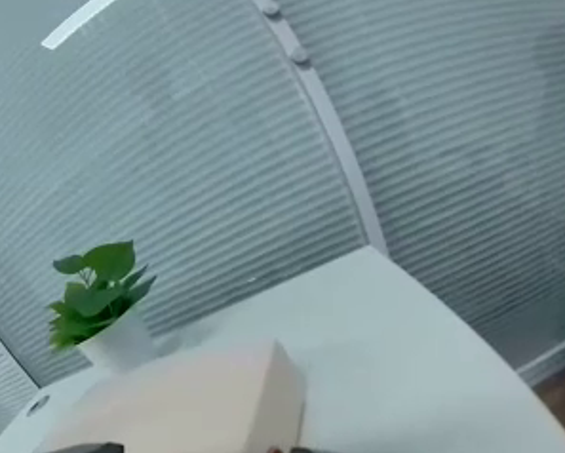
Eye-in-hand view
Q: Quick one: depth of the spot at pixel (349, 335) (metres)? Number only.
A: 0.266
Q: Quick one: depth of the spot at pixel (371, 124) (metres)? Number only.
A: 0.580
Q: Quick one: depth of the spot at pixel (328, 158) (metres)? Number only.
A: 0.593
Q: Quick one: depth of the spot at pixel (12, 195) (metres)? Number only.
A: 0.527
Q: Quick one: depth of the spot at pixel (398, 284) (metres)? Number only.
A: 0.319
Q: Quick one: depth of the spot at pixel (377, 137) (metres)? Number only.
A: 0.586
